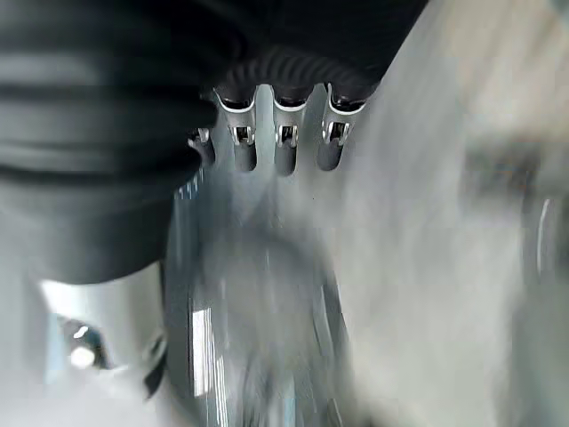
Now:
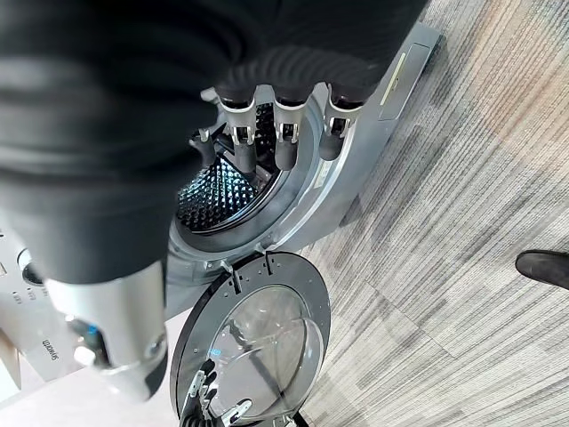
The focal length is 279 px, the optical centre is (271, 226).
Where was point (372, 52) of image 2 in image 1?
on the gripper
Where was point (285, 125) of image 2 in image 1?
on the gripper
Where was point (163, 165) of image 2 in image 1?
on the gripper
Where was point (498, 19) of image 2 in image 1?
out of view
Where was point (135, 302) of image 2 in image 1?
on the gripper
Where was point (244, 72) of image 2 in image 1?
on the gripper
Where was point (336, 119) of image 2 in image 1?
on the gripper
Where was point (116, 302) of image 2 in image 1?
on the gripper
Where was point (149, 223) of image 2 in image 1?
on the gripper
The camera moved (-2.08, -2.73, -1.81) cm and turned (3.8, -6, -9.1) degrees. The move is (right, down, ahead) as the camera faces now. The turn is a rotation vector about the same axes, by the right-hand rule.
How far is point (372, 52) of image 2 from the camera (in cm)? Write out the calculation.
Same point in image 1: it moves with the camera, so can't triangulate
Depth ≈ 8.2 cm
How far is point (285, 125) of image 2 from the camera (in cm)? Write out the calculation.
Same point in image 1: it moves with the camera, so can't triangulate
Depth ≈ 16.2 cm
